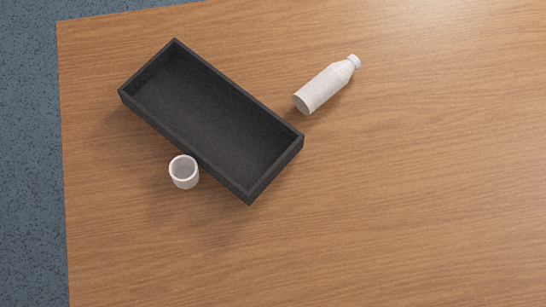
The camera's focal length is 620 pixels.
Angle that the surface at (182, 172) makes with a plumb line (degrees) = 89
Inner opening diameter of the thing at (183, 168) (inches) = 1.7
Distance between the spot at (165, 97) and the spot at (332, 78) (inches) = 12.9
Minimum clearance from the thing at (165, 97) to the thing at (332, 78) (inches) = 2.1
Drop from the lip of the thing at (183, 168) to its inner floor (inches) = 1.6
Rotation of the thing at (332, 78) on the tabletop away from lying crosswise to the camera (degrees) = 42
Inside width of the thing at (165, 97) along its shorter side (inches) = 5.6
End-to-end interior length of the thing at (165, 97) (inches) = 12.5
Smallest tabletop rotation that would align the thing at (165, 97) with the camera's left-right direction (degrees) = 40
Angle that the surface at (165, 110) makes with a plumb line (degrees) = 90
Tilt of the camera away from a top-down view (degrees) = 24
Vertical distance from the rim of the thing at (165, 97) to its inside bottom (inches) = 1.8
